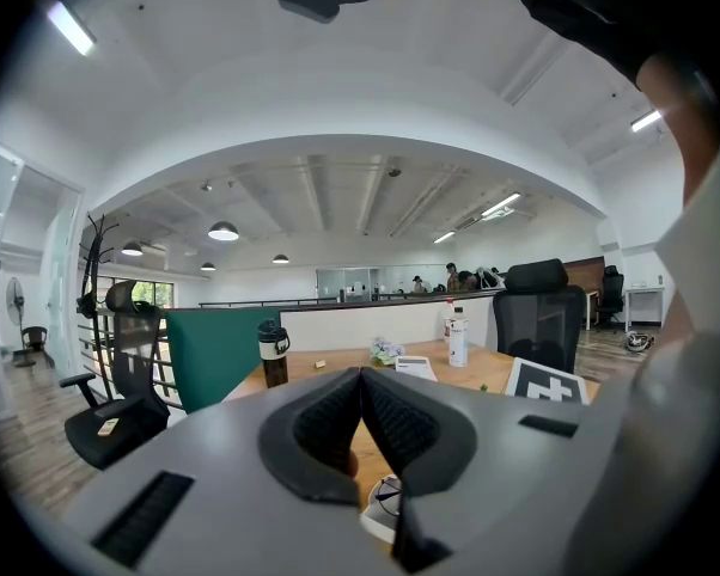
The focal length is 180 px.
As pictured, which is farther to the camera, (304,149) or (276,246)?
(276,246)

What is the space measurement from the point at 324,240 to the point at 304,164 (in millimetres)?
2958

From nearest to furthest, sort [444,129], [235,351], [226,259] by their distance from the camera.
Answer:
[235,351], [444,129], [226,259]

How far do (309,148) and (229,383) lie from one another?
1.607 meters

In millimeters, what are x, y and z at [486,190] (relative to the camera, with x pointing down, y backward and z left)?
(-2233, -3408, -2933)

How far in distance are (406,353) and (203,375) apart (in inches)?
42.53

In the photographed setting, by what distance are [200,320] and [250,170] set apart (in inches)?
123.55

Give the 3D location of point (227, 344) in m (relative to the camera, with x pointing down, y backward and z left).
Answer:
(0.303, -0.805, 0.689)

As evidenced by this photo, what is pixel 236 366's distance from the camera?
0.808 meters

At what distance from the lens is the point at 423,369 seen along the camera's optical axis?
552 millimetres

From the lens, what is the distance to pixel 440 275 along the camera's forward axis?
5.687 m

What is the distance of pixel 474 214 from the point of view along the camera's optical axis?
165.51 inches

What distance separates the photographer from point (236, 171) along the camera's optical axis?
8.330 feet

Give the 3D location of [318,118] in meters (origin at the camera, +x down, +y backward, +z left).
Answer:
(-1.228, -1.002, 0.294)

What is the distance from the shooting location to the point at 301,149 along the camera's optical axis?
110.1 centimetres

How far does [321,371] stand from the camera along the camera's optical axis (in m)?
0.637

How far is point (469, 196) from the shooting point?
373.3 centimetres

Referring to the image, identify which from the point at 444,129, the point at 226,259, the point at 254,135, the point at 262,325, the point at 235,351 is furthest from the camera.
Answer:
the point at 226,259

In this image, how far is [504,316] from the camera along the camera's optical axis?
923mm

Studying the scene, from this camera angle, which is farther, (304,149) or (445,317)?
(304,149)

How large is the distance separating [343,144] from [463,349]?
143.5 cm

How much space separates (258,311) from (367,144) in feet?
4.342
